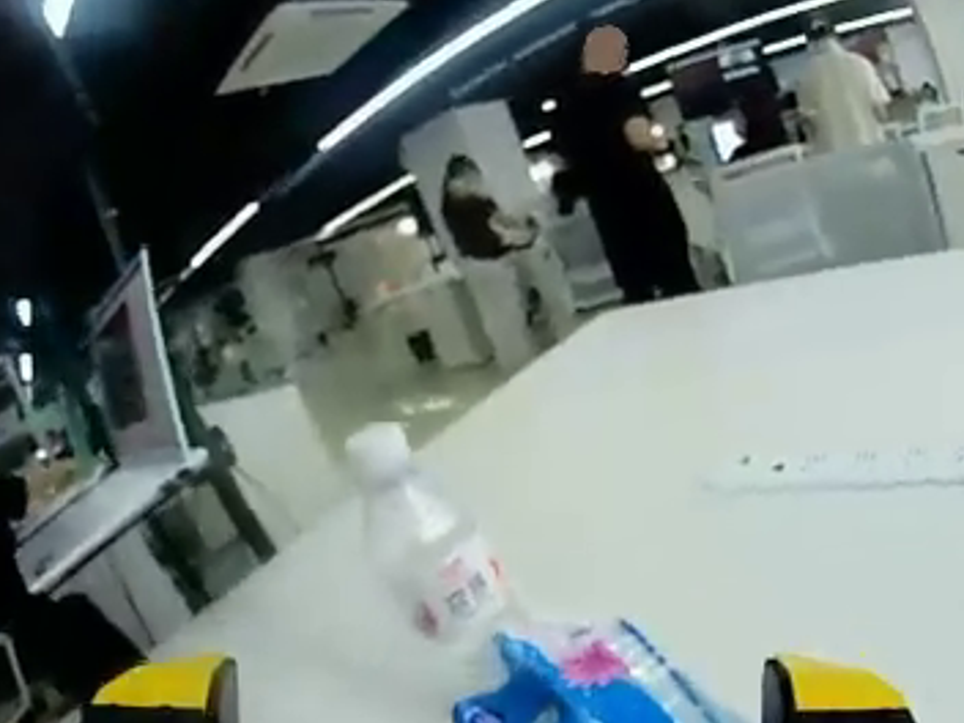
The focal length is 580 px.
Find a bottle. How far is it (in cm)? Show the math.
Location: (439, 571)
Endpoints: (383, 583), (476, 524)
Span in pixels = √((476 − 383)² + (583 − 524)²) = 110 px
Real span ≈ 5.6 cm
Depth = focal length × real span ÷ span in pixels = 580 × 5.6 ÷ 110 = 29.5 cm
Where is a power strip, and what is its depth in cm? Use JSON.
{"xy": [853, 475], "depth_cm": 35.9}
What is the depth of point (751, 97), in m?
2.709
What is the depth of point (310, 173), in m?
4.929
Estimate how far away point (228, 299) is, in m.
4.740
